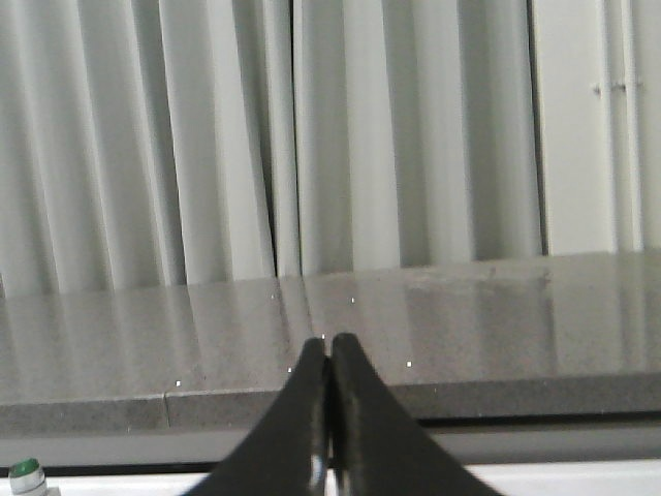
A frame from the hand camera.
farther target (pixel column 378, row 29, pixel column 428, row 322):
pixel column 378, row 29
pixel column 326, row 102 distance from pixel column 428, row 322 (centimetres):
59.4
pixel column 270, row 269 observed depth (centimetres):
118.4
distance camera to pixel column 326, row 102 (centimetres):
111.8
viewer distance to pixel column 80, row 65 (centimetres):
119.0
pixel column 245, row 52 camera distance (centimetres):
112.1
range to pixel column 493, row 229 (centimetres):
113.5
